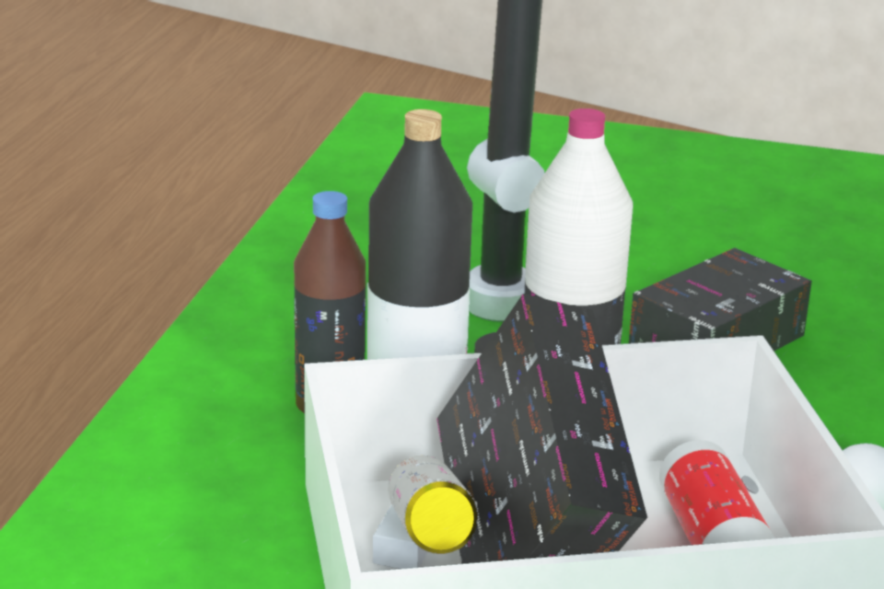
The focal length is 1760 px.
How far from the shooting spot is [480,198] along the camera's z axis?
6.772ft

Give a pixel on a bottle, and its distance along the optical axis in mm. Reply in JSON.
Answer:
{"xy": [419, 250], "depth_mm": 1462}

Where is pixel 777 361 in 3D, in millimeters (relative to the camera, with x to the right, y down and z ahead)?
(285, 57, 1494)

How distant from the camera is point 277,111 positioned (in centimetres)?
425.0

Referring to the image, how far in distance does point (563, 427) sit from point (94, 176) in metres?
2.769

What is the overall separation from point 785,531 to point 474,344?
37.9cm

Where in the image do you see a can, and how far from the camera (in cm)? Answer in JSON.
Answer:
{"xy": [432, 504], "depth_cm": 125.9}

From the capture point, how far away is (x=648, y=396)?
60.35 inches

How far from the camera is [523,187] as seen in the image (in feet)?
5.685

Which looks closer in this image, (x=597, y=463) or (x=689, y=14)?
(x=597, y=463)

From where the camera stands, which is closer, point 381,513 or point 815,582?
point 815,582

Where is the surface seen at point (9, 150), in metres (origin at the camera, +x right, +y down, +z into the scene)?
(-0.981, -0.327, 3.994)

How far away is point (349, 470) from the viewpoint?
1.514 m

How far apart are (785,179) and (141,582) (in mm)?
1061

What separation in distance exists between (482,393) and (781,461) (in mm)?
280

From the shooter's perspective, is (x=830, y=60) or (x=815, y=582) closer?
(x=815, y=582)

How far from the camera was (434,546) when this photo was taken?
126.1 cm

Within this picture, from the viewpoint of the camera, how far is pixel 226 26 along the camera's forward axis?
479.4 centimetres

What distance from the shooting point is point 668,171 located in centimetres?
215.0
